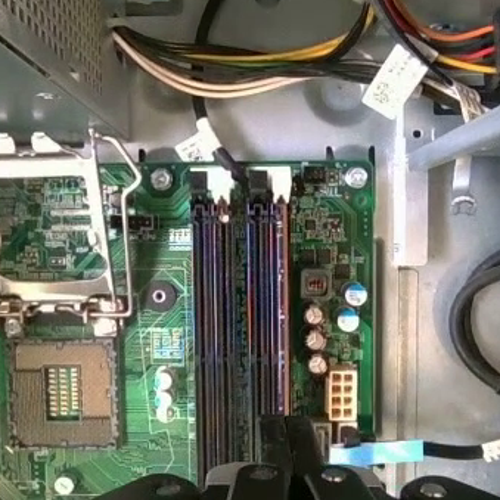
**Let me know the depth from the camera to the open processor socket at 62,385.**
Depth: 22.1 centimeters.

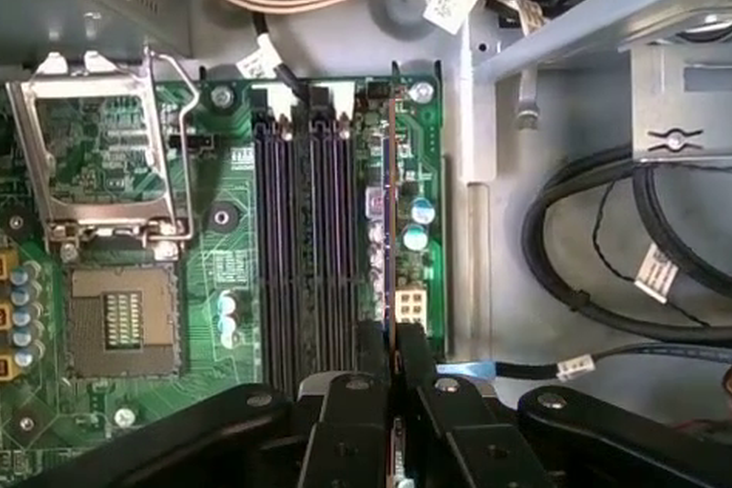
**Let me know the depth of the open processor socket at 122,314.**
Depth: 22.1 centimeters.

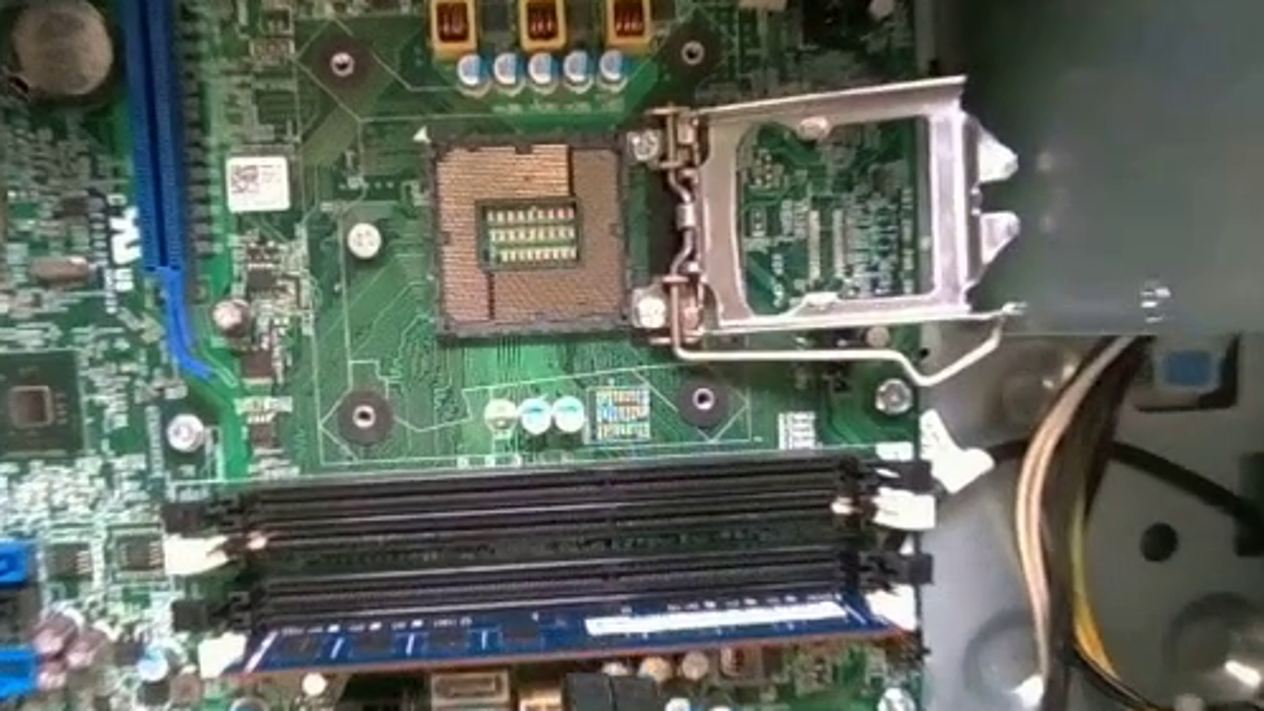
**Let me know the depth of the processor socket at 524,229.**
Depth: 21.6 centimeters.

